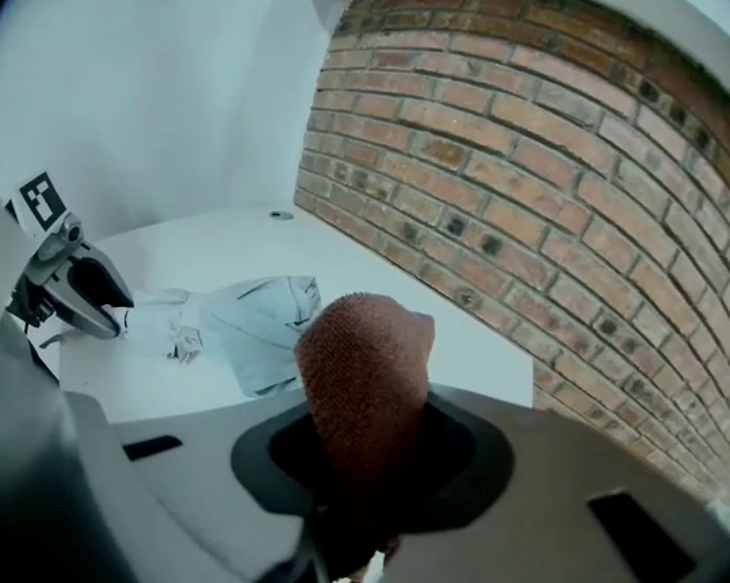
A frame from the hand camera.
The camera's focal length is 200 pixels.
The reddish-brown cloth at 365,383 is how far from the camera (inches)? 2.7 in
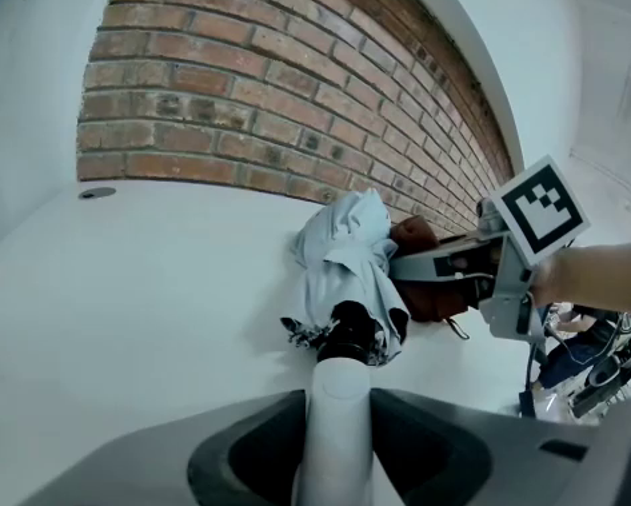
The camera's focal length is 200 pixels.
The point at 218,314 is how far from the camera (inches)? 6.0 in
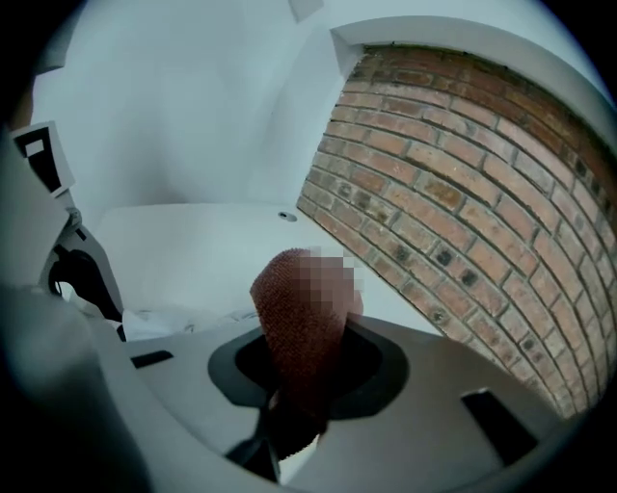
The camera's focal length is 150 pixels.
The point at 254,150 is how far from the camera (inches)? 15.4 in
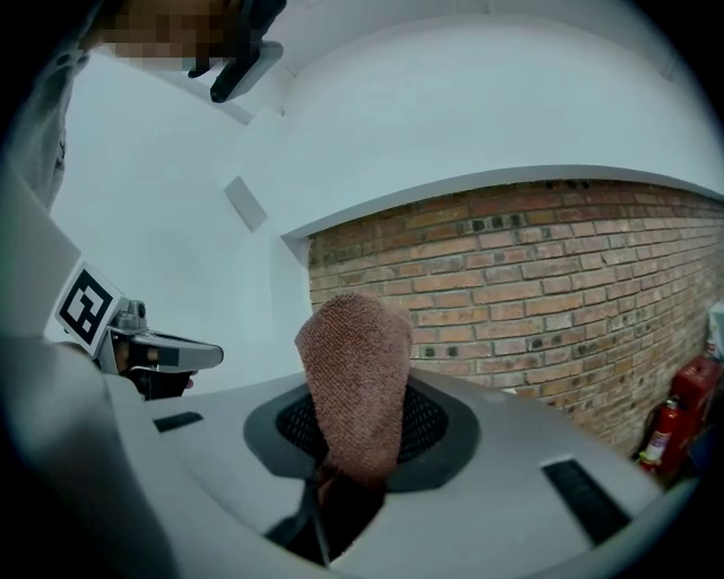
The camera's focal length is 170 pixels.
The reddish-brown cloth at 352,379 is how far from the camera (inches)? 2.5 in
